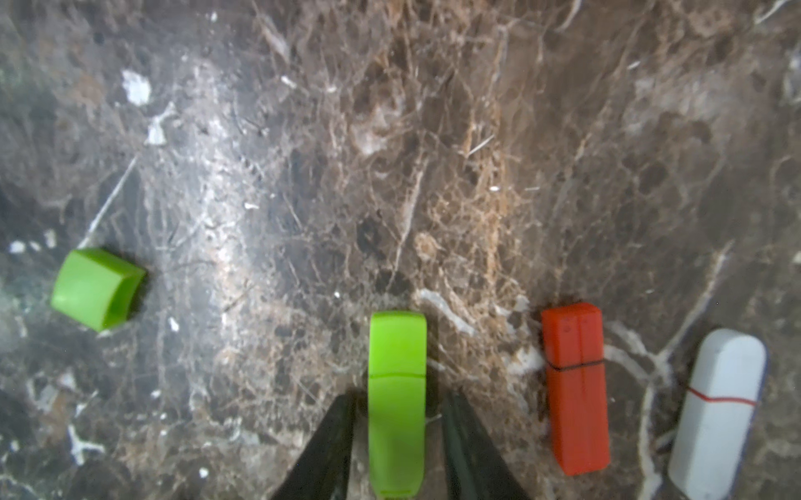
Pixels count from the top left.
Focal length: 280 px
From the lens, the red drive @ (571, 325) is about 0.089 meters away.
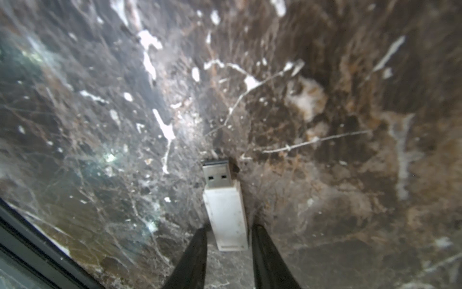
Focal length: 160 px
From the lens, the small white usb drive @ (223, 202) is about 0.077 meters away.
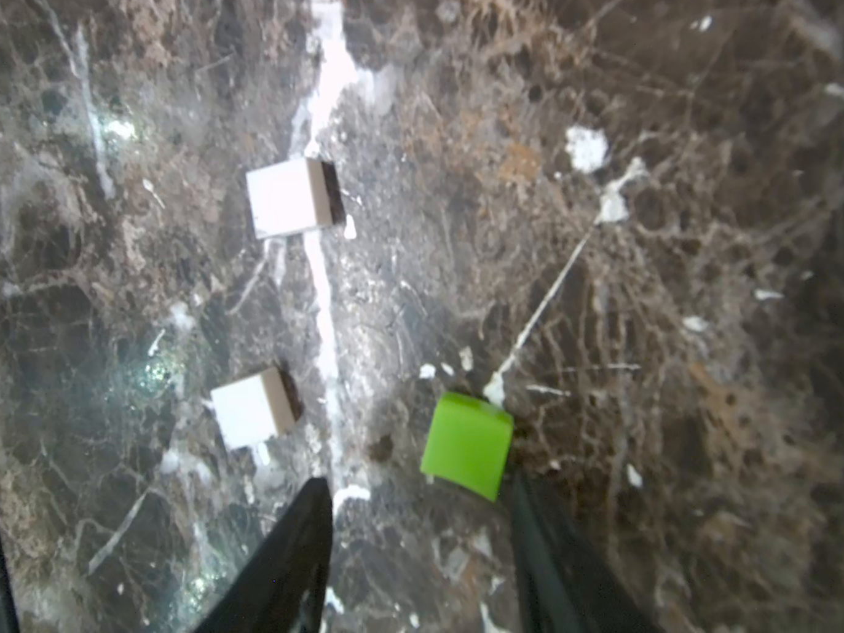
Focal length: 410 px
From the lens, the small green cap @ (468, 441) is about 0.095 meters away.
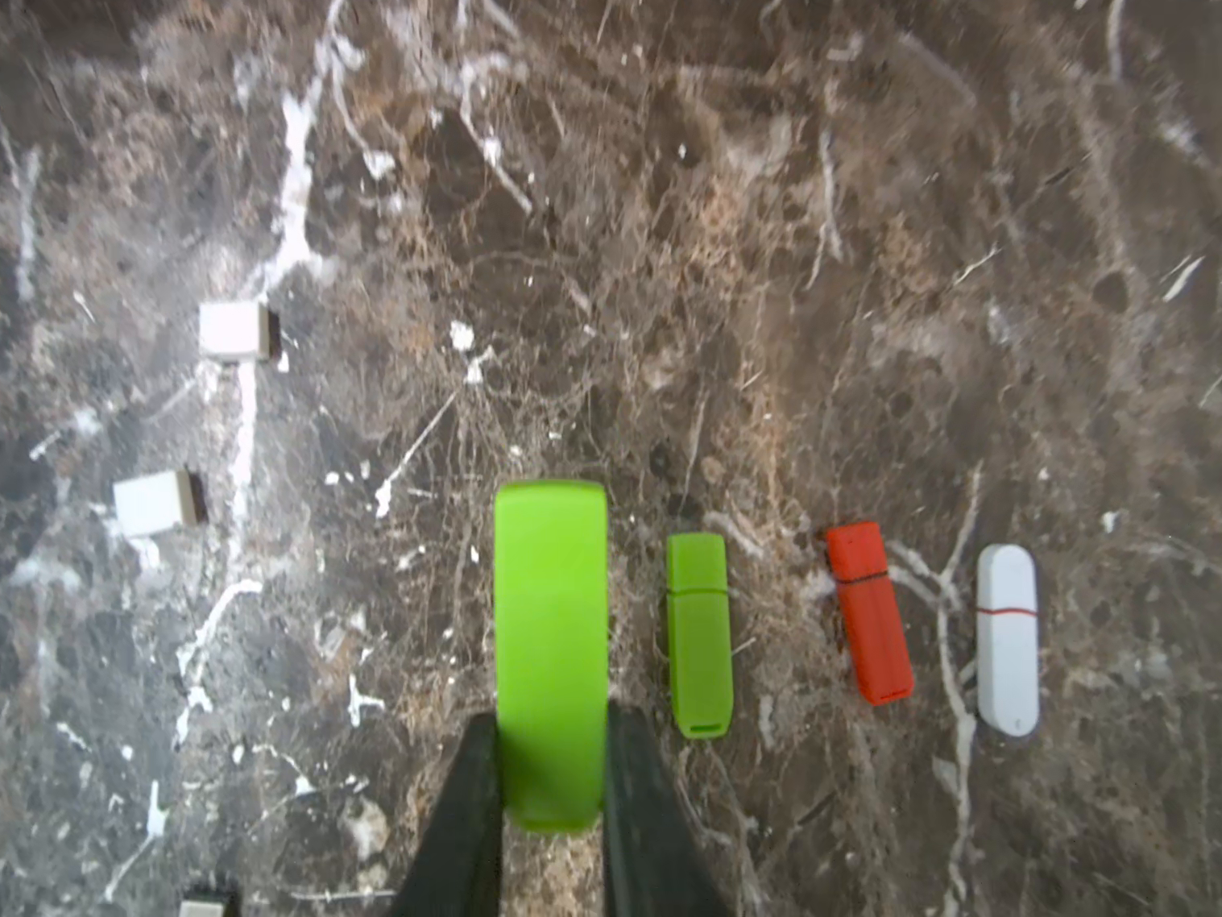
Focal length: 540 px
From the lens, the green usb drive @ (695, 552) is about 0.178 meters away.
